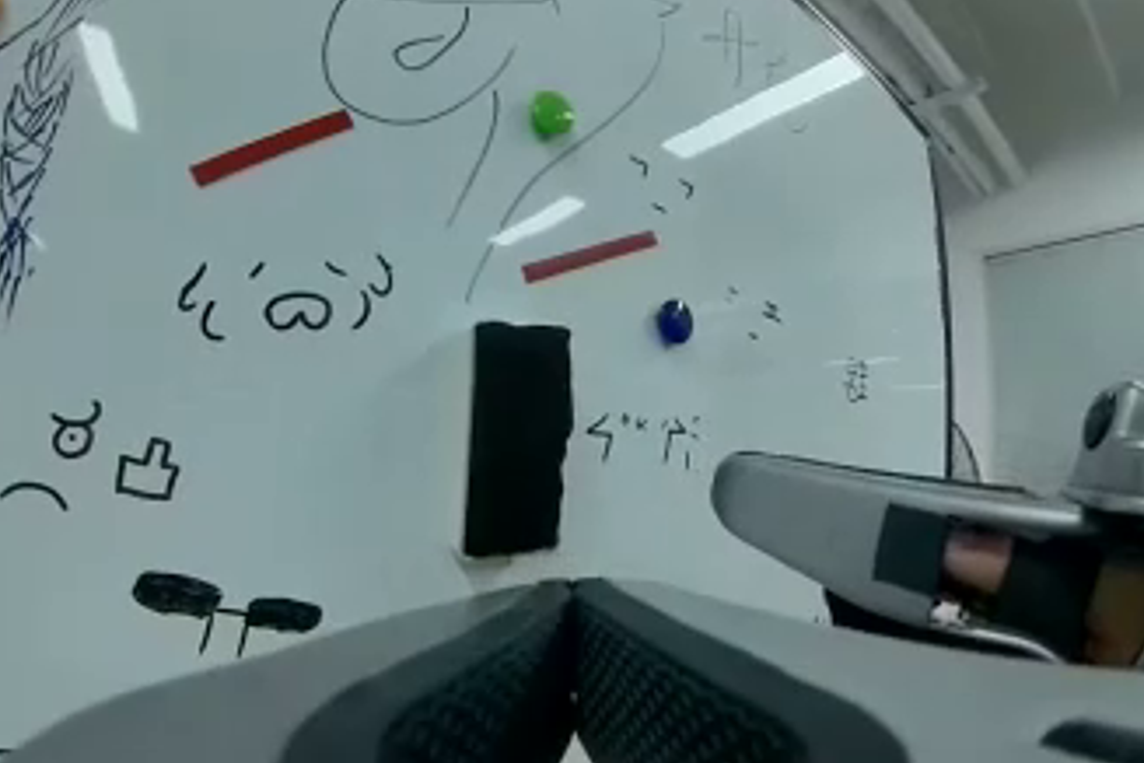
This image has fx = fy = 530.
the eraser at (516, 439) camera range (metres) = 0.273
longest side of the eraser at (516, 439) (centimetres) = 12.1
